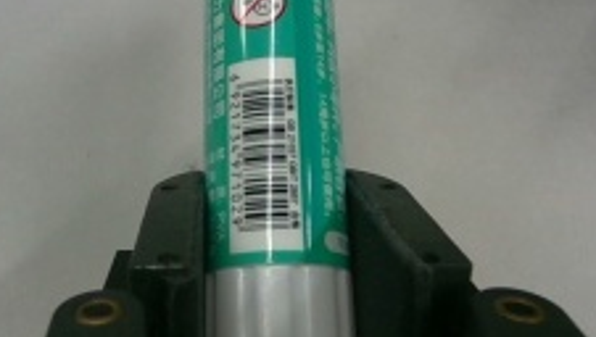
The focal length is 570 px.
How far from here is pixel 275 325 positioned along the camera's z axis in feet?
0.241

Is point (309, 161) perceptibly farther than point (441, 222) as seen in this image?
No

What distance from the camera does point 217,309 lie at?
0.077 metres

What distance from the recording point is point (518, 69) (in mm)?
198

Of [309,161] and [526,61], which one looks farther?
[526,61]

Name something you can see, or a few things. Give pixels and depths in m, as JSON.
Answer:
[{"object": "glue stick", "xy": [275, 114], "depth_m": 0.080}]

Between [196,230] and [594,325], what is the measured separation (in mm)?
124

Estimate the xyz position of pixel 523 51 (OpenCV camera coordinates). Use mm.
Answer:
(74, -39, 203)

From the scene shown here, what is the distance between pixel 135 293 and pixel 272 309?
0.058 ft

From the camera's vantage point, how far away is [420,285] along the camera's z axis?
70 millimetres

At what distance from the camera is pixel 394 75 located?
0.186 m

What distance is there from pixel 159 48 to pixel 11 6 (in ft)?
0.158

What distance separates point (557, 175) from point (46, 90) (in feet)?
0.496

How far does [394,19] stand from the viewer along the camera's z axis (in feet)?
0.650

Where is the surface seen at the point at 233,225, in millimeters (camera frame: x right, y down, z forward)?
(-9, 8, 77)

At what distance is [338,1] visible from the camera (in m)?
0.198

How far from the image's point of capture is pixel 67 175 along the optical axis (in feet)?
0.476

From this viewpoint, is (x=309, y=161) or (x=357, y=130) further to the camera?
(x=357, y=130)
